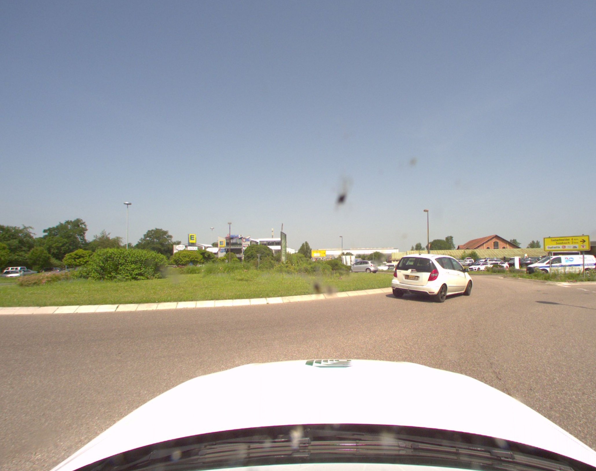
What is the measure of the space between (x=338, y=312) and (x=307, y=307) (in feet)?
3.13

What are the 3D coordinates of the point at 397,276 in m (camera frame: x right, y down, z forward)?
(3.37, 1.36, 9.11)

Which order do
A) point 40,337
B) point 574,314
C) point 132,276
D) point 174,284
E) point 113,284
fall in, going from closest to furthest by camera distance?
1. point 40,337
2. point 574,314
3. point 174,284
4. point 113,284
5. point 132,276

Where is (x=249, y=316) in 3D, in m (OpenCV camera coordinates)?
(-1.14, 1.93, 6.77)

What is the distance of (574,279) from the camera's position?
15522 millimetres

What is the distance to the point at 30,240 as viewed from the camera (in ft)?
274

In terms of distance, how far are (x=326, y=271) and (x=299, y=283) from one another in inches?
150

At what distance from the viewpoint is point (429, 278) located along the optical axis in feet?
27.2

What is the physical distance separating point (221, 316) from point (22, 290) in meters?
11.2

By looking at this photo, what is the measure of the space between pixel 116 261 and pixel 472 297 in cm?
1680

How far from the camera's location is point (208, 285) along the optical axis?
12.1 m

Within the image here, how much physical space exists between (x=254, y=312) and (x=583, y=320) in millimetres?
7948

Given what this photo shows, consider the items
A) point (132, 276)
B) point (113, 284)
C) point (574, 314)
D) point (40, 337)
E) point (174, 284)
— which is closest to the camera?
point (40, 337)

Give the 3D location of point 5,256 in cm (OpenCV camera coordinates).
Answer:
(-3891, 289, 4161)

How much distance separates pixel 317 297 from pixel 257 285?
3.35 m

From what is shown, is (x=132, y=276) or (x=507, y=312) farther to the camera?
(x=132, y=276)

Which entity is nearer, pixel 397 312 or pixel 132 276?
pixel 397 312

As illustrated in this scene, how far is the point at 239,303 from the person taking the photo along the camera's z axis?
8.63 metres

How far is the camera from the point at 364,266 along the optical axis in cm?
3346

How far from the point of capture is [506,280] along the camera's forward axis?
62.1ft

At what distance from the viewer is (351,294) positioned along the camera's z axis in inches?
402

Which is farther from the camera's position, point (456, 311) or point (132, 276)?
point (132, 276)

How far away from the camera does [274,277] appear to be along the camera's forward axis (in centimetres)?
1401
